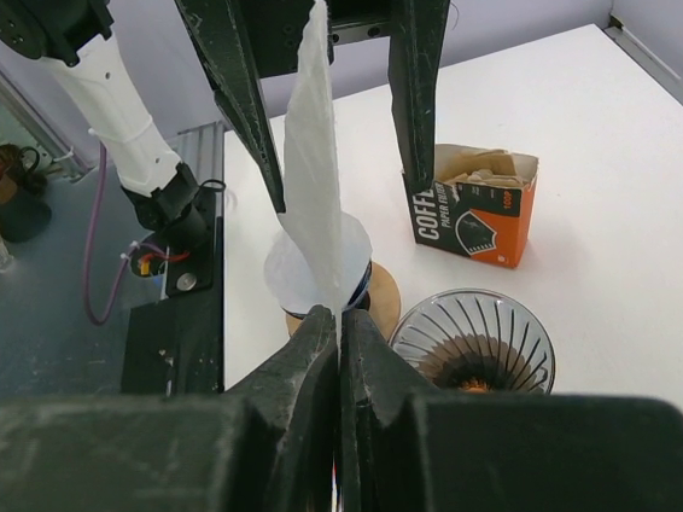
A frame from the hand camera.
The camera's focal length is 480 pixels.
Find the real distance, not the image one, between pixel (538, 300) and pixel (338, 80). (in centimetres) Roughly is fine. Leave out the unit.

55

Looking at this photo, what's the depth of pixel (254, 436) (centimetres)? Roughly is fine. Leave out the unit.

4

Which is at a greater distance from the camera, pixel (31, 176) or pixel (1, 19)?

pixel (31, 176)

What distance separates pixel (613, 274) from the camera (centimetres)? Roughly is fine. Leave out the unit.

54

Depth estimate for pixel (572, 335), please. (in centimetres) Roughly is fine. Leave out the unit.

51

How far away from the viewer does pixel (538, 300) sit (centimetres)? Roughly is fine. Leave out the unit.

54

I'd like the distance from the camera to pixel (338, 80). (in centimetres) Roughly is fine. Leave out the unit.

87

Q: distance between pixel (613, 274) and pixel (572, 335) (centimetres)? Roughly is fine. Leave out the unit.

10

